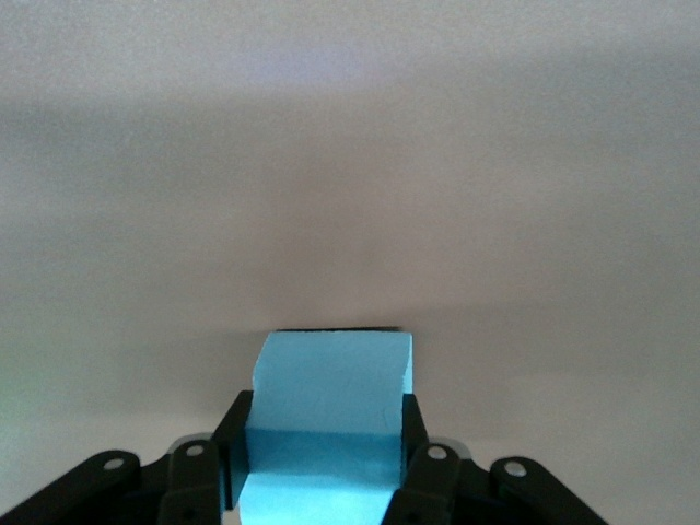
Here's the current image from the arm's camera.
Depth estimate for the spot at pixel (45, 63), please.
I'd say 13 cm.
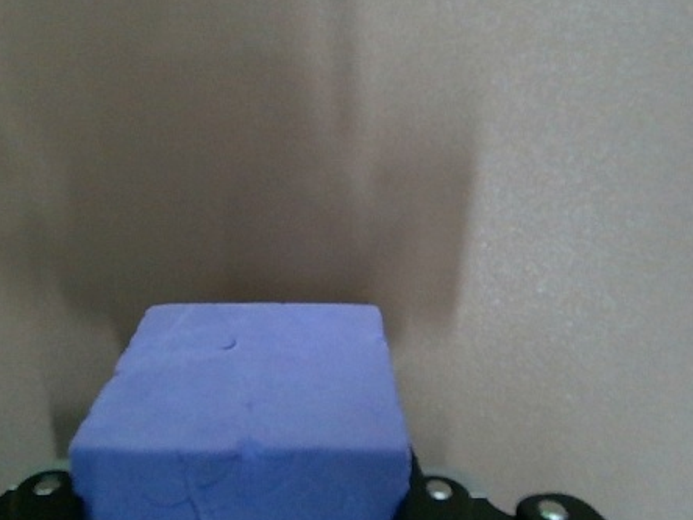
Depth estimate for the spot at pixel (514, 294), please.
I'd say 16 cm.
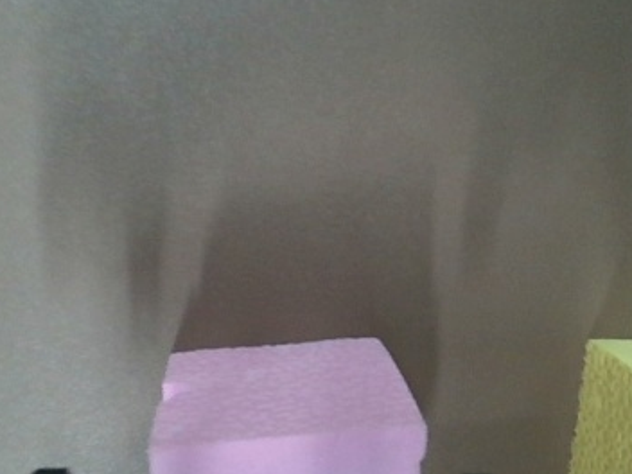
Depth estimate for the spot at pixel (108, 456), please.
I'd say 20 cm.
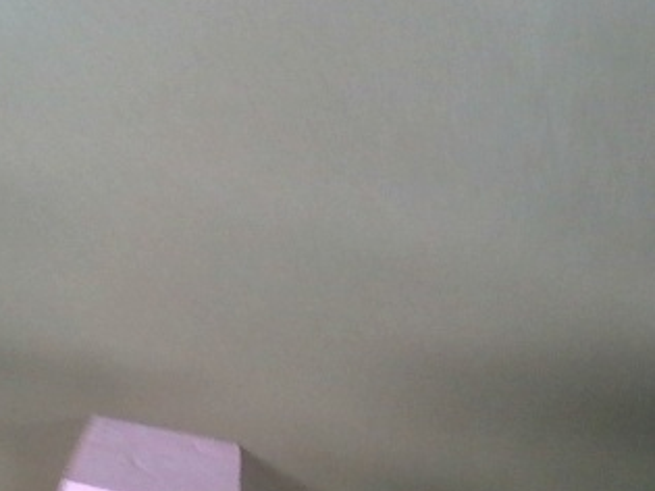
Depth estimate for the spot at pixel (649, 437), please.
I'd say 34 cm.
